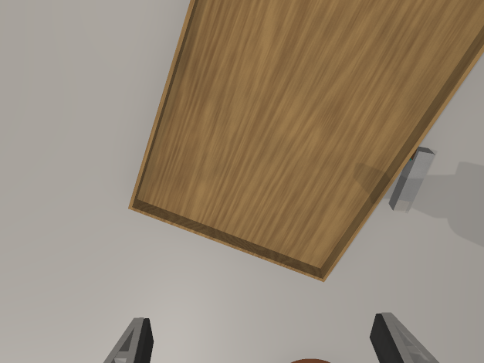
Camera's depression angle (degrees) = 64
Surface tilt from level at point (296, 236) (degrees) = 0
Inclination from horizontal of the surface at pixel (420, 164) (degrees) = 0
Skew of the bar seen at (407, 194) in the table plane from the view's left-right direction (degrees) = 80
